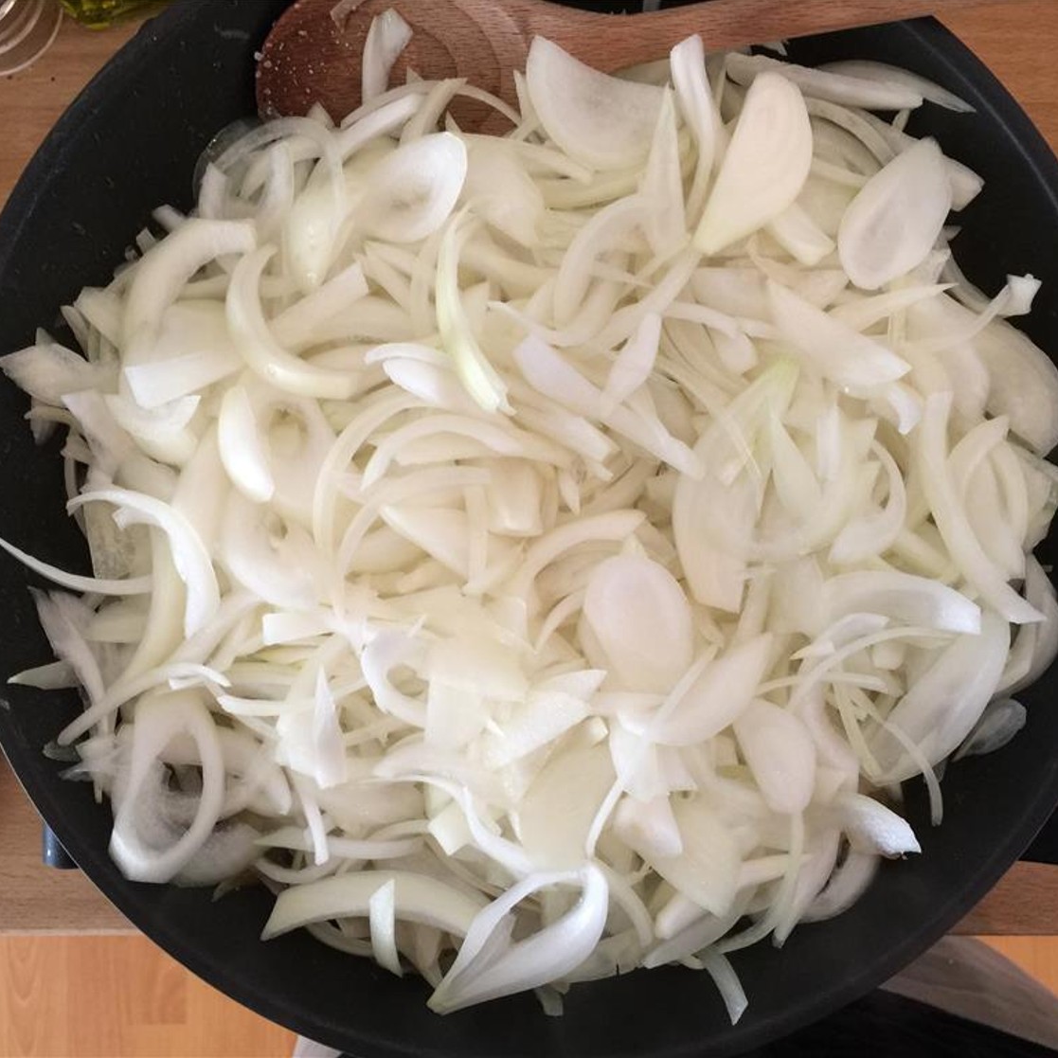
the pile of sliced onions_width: 25.5 cm
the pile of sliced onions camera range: 43.2 cm
